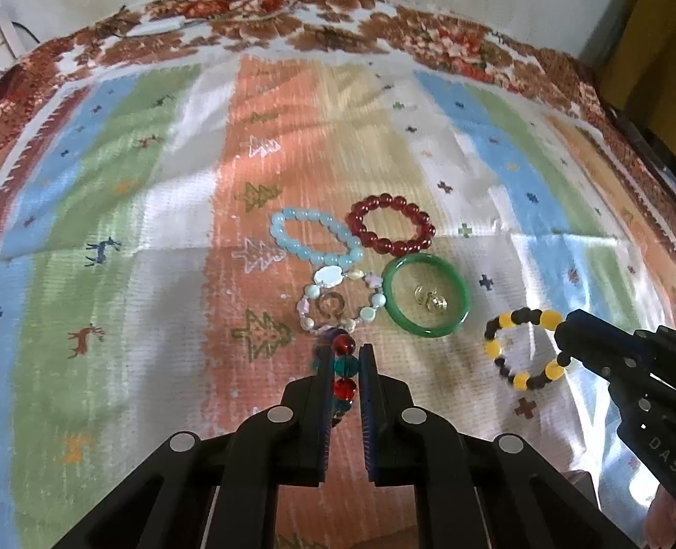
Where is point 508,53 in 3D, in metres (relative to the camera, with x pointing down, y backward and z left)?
(-0.647, -0.648, -0.489)

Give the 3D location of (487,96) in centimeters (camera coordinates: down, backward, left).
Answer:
(-36.4, -51.3, -30.0)

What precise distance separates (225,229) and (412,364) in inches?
7.08

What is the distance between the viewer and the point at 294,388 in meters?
0.092

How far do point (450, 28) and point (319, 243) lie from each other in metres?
0.820

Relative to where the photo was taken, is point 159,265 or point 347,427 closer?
point 347,427

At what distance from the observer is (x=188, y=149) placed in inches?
11.51

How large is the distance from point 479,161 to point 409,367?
0.918 ft

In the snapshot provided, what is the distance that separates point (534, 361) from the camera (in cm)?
22.2

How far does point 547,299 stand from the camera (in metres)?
0.260

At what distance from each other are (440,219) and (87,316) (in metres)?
0.317

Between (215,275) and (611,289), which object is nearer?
(215,275)

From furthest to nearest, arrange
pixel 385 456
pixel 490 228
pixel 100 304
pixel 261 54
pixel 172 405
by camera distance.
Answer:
pixel 261 54, pixel 490 228, pixel 100 304, pixel 172 405, pixel 385 456

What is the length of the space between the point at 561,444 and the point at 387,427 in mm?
222

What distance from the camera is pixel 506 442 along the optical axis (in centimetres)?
6.1

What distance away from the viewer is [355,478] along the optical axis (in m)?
0.162

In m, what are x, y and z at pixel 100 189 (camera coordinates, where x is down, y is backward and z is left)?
(-0.088, -0.246, 0.243)

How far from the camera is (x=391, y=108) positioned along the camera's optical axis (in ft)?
1.286

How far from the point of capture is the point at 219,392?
6.96 inches

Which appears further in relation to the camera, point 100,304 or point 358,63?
point 358,63

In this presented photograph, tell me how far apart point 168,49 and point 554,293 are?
2.479 feet

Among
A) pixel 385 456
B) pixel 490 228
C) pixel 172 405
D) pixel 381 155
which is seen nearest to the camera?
pixel 385 456

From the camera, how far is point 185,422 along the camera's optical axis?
0.161 metres
